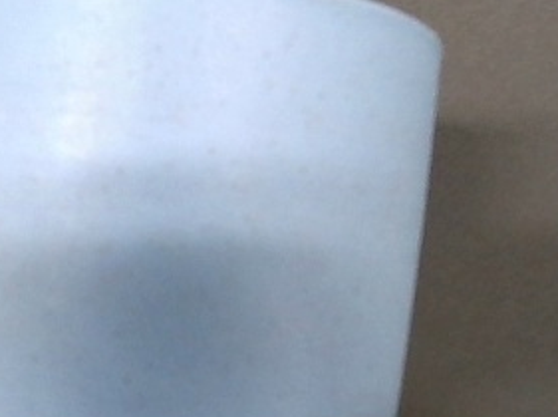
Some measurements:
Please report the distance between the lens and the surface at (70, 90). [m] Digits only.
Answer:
0.084
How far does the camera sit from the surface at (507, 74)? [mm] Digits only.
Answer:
173
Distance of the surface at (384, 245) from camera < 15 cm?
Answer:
Yes.
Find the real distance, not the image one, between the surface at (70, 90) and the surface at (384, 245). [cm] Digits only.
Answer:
4.5
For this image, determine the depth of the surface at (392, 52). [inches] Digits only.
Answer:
3.8
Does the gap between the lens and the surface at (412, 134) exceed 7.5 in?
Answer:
No.
